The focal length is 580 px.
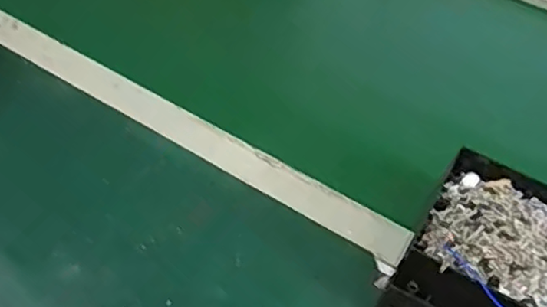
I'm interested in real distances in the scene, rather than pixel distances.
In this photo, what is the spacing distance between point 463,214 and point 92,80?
360mm

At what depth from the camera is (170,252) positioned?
1.510ft

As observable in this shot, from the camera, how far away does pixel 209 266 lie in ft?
1.492

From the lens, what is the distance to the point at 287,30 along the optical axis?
105.0cm

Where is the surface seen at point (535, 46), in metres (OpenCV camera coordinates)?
(0.405, -0.166, 1.015)

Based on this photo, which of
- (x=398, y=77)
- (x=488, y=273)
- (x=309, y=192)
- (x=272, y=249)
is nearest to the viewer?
(x=488, y=273)

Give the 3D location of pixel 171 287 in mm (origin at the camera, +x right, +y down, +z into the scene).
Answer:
(-80, 105, 441)

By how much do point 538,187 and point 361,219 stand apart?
13.3 cm

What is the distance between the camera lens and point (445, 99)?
1.071m

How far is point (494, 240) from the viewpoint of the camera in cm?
43.0

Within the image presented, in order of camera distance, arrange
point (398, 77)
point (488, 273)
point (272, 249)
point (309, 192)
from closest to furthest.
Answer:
point (488, 273)
point (272, 249)
point (309, 192)
point (398, 77)

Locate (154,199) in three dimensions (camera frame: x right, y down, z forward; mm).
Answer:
(-103, 40, 492)

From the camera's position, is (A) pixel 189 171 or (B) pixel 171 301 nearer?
(B) pixel 171 301

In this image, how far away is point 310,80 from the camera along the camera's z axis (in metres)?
1.083

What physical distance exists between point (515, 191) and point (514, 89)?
0.630 metres

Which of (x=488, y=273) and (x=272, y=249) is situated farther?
(x=272, y=249)

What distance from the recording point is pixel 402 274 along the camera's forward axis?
16.45 inches

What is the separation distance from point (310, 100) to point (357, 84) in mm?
88

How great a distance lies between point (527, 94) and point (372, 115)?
24.7 centimetres

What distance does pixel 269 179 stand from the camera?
1.734 ft

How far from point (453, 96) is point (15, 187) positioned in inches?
31.27

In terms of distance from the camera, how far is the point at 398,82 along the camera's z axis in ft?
3.452
